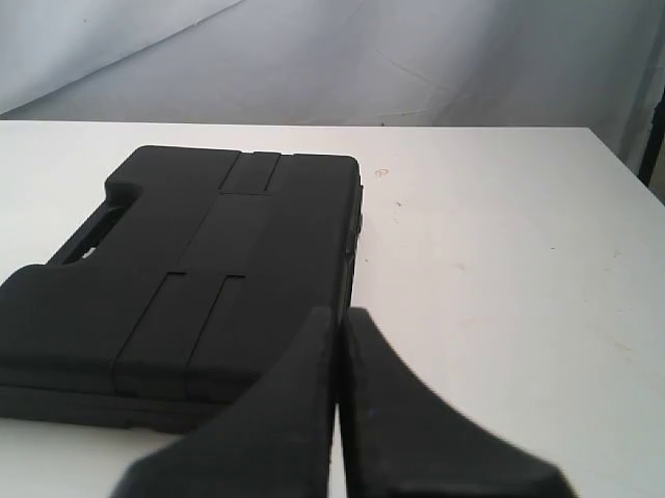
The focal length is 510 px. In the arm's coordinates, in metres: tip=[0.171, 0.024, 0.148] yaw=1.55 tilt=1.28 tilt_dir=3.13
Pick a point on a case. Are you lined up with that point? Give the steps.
Case: pixel (198, 281)
Going straight down, the gripper lands: below the picture
Offset right in the picture ~ -0.086 m
Offset up in the picture ~ 0.168 m
Picture right, in the arm's axes = (cos(yaw), sin(yaw)) = (cos(1.55), sin(1.55)) = (0.021, 1.000)
Picture up, in the arm's axes = (-sin(yaw), cos(yaw)) = (-1.000, 0.021)
Move = offset right * picture right + offset up * picture up = -0.086 * (0.021, 1.000) + 0.168 * (-1.000, 0.021) = (-0.170, -0.082) m
New position = tip + move = (0.171, 0.024) + (-0.170, -0.082) = (0.001, -0.058) m
Length of the move = sqrt((-0.170)**2 + (-0.082)**2) = 0.189 m
Lined up (within 0.02 m)? 0.189 >= 0.02, so no
